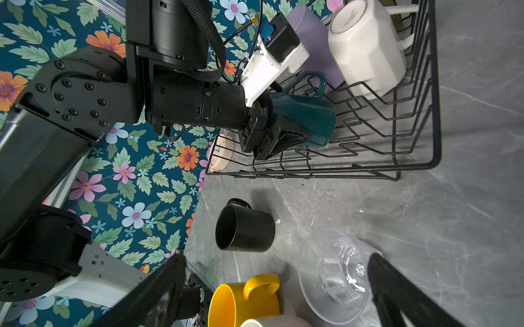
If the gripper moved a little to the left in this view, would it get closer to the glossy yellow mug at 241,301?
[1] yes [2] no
1

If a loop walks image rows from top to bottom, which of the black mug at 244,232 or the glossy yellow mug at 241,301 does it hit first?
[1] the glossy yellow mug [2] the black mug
2

